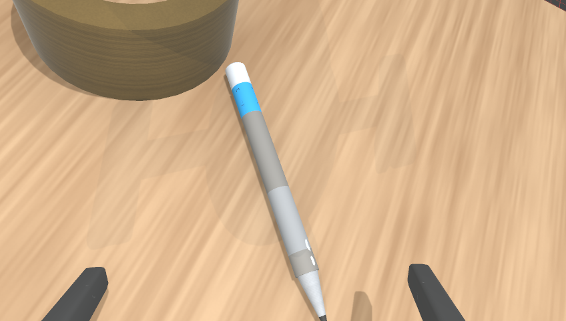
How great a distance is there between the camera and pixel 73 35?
15.7 cm

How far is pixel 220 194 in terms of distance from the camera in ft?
0.604

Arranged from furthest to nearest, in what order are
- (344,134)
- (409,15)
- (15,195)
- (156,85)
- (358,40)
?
(409,15)
(358,40)
(344,134)
(156,85)
(15,195)

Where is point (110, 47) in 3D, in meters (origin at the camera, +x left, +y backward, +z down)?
(0.069, -0.161, -0.045)

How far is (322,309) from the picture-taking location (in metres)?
0.165

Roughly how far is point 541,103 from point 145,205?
0.824 ft

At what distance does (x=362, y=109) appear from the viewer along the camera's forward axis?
22.5cm

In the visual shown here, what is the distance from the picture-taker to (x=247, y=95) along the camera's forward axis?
198 mm

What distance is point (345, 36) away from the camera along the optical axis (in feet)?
0.811

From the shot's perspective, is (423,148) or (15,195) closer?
(15,195)

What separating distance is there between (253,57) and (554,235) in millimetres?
190

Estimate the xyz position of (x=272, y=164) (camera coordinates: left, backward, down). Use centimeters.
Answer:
(0.5, -18.5, 0.2)

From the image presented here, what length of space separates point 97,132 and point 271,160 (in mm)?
80

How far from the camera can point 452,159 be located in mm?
225

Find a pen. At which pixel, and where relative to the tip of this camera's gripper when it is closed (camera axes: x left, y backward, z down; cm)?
[276,186], offset (-0.6, -3.8, -2.9)

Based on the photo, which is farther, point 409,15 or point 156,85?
point 409,15

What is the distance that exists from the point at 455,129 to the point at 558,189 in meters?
0.068

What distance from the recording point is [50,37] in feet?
0.540
